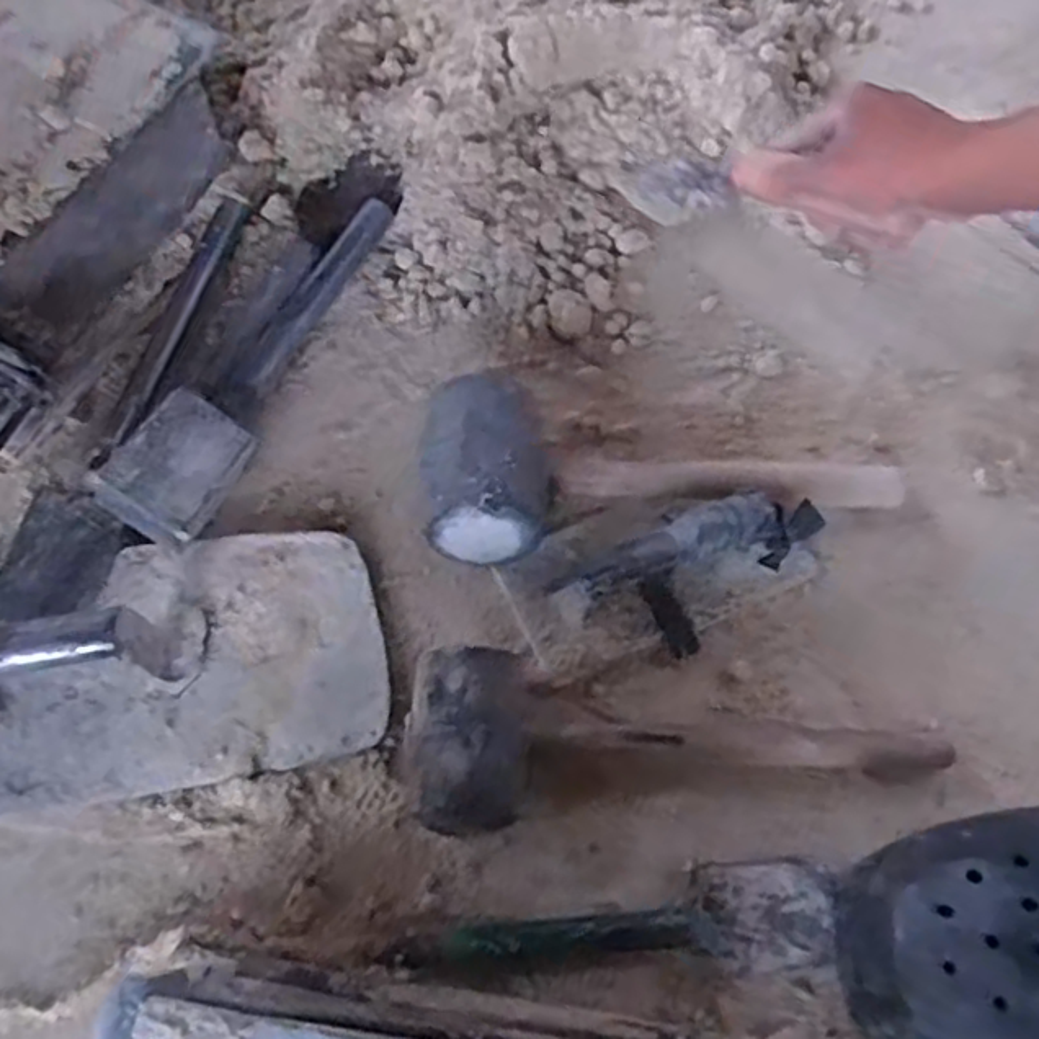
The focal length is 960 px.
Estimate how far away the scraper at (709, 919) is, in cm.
48.4
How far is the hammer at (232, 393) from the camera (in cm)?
58.1
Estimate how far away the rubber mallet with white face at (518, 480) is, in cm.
57.3
